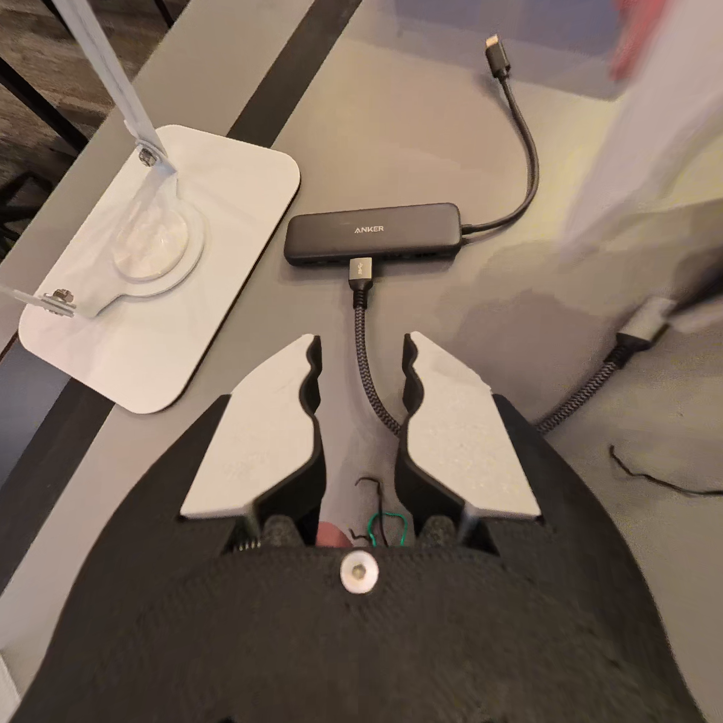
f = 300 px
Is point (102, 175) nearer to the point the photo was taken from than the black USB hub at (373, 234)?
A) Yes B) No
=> B
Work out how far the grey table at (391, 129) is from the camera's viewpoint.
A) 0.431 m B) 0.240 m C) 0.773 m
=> B
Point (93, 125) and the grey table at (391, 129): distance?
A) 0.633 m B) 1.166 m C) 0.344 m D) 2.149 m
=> D
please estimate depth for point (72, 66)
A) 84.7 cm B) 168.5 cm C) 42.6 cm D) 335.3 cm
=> B
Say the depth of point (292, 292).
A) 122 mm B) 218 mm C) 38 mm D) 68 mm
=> B
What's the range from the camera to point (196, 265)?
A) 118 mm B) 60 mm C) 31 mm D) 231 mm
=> D
